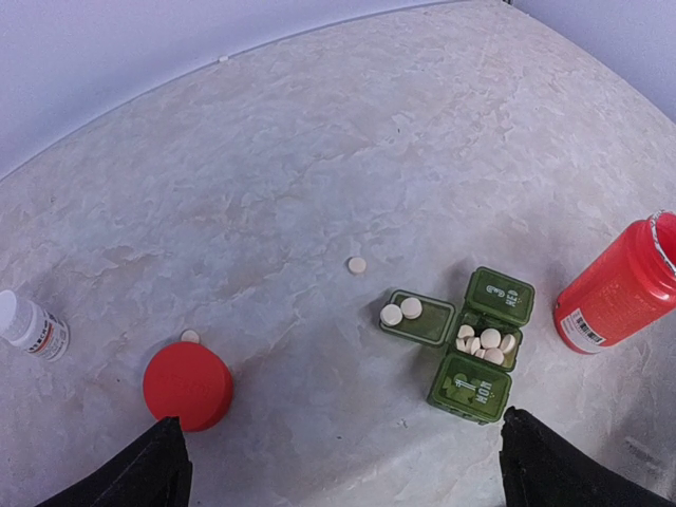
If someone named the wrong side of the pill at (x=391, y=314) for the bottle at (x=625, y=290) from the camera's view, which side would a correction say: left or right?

right

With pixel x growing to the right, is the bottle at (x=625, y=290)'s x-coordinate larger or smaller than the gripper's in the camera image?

larger

